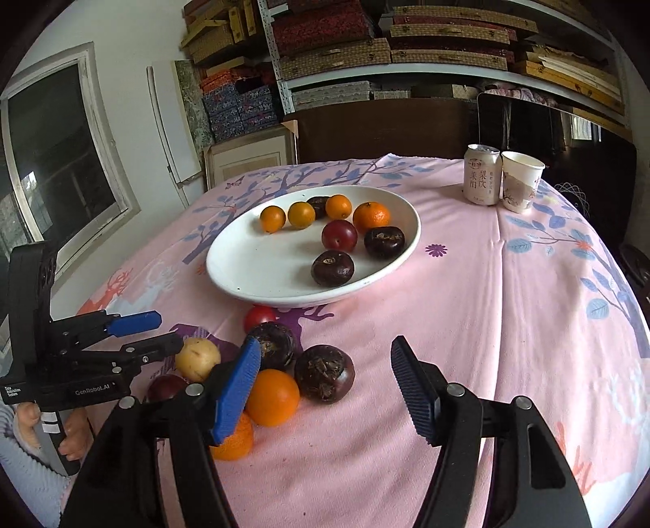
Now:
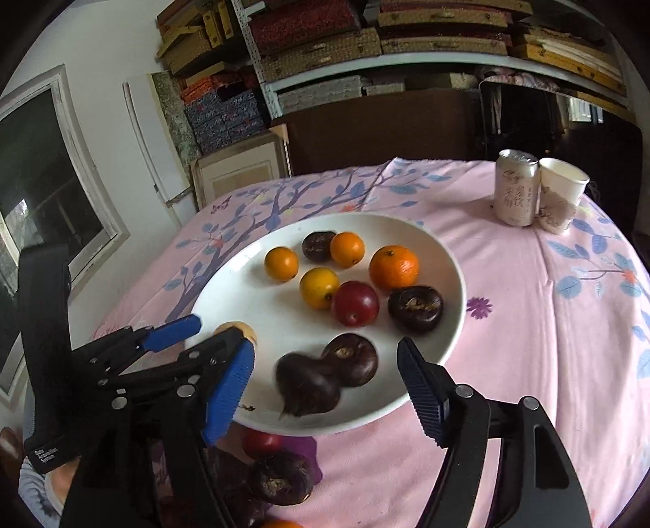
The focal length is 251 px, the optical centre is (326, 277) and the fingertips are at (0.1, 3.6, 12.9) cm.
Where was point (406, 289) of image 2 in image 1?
[378, 228]
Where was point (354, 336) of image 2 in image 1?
[336, 251]
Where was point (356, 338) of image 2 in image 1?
[338, 252]
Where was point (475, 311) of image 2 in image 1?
[433, 252]
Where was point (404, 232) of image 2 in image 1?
[382, 196]
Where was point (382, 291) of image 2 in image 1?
[361, 230]
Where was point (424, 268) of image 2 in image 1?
[393, 217]
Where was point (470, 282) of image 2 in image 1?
[431, 235]
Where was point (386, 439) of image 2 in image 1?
[355, 326]
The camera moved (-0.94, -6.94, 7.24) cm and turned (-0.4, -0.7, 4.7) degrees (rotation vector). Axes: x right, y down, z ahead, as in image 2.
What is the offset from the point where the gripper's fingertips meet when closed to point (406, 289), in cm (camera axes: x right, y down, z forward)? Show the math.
Same point in image 1: (378, 228)
Lens distortion: small
Corrected for the turn = (378, 228) rotated by (0.4, 0.7, -4.7) degrees = (377, 222)
Parallax in y = 222 − 289 = -67 px
Pixels from centre = 222 − 277 = -55 px
Depth = (focal length × move down − pixels from centre × move ahead) / parallax = (251 × (-6.94) − (-55) × 7.24) / (-67) = (-1741.94 − (-398.2)) / (-67) = -1343.74 / (-67) = 20.1 cm
Right of the camera ≈ 6.6 cm
Down from the camera ≈ 1.0 cm
Offset = (right, down, depth) − fingertips = (6.6, 1.0, 20.1) − (0.1, 3.6, 12.9) = (6.5, -2.6, 7.2) cm
Is that point where the fingertips would close? no
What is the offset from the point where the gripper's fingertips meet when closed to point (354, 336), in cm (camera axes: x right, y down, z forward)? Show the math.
Same point in image 1: (336, 251)
Lens distortion: small
Corrected for the turn = (336, 251) rotated by (0.4, 0.7, -4.7) degrees = (337, 248)
Parallax in y = 248 − 336 = -88 px
Pixels from centre = 248 − 277 = -29 px
Depth = (focal length × move down − pixels from centre × move ahead) / parallax = (251 × (-6.94) − (-29) × 7.24) / (-88) = (-1741.94 − (-209.96)) / (-88) = -1531.98 / (-88) = 17.4 cm
Right of the camera = (x − centre x) × depth / focal length = (354 − 326) × 17.4 / 251 = 1.9 cm
Down from the camera = (y − centre y) × depth / focal length = (336 − 277) × 17.4 / 251 = 4.1 cm
Offset = (right, down, depth) − fingertips = (1.9, 4.1, 17.4) − (0.1, 3.6, 12.9) = (1.8, 0.5, 4.5) cm
Is that point where the fingertips would close? no
